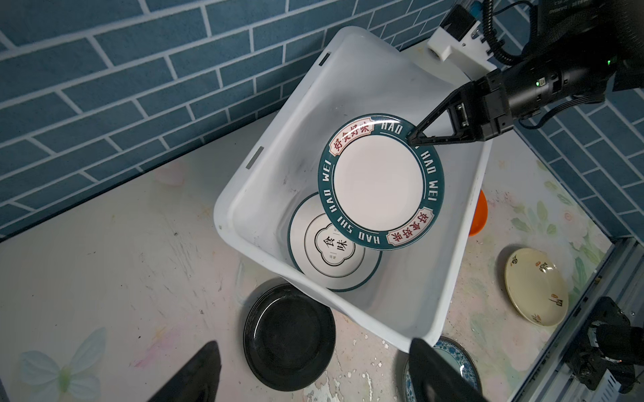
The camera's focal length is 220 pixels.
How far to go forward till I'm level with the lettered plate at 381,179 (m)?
0.249 meters in the pointing direction.
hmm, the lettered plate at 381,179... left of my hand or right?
Looks like right.
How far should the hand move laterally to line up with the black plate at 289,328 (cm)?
3.6 centimeters to the left, approximately.
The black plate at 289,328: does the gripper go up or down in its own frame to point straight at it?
Shift down.
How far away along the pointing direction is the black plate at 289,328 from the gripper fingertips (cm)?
Still 20.0 centimeters.
